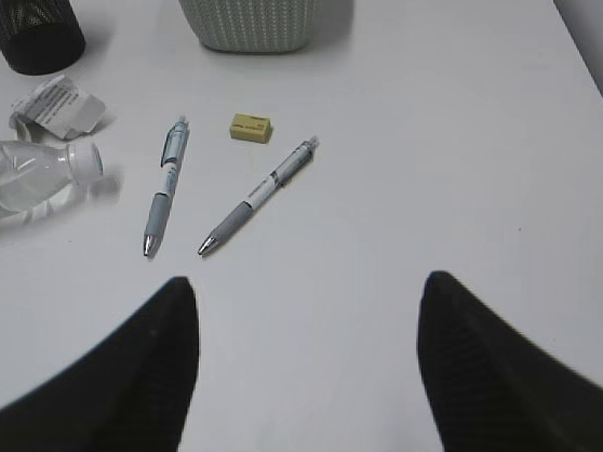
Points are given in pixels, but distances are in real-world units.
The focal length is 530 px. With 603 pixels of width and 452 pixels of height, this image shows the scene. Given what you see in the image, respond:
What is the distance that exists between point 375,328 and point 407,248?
70 mm

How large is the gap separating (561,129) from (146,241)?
36.1 centimetres

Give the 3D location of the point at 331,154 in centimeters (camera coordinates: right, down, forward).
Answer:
(2.6, -6.2, 45.2)

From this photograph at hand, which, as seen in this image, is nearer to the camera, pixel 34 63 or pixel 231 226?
pixel 231 226

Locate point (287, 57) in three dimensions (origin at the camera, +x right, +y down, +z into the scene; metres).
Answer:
(-0.014, -0.170, 0.530)

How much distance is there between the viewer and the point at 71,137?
1.546 feet

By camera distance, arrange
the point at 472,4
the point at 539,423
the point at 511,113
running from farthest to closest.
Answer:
the point at 472,4, the point at 511,113, the point at 539,423

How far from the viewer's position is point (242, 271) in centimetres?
38.7

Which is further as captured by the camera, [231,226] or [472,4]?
[472,4]

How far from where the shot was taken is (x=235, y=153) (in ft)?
1.499

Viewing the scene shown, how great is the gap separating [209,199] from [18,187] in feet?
0.447

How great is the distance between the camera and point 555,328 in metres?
0.355

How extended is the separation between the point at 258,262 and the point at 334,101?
0.186 metres

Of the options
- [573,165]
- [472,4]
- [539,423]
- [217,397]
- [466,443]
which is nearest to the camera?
[539,423]

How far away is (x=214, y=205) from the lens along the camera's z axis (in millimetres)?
424

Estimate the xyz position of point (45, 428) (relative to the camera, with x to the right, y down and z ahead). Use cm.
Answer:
(-3.1, 2.5, 6.8)

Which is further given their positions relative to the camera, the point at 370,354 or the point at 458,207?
the point at 458,207

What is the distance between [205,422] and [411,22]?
1.451 ft

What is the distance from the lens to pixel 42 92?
448 millimetres

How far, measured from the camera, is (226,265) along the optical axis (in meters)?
0.391

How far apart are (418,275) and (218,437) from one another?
17.1 centimetres

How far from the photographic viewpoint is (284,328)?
1.183 feet

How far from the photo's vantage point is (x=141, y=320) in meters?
0.097
